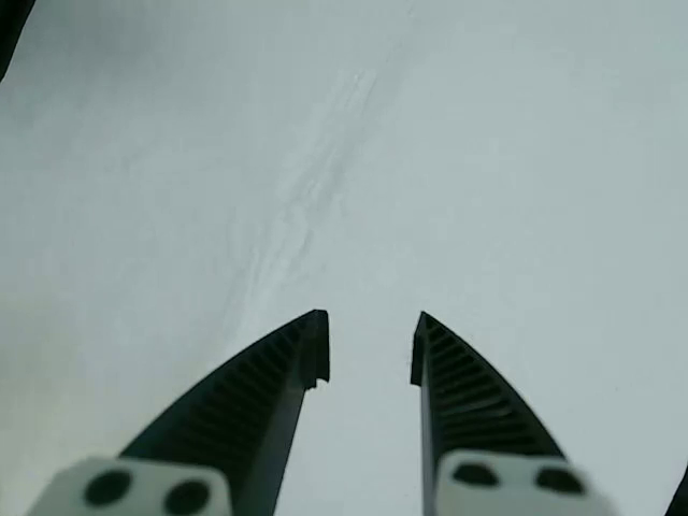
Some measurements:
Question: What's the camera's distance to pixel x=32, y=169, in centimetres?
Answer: around 22.2cm

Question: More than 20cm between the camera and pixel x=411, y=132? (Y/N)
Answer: Y

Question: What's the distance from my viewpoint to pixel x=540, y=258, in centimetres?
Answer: around 32.2cm

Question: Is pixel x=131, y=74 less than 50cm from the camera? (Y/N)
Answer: Y

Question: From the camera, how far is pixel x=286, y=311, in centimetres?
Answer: around 26.9cm

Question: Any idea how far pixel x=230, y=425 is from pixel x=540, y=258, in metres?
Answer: around 0.276m

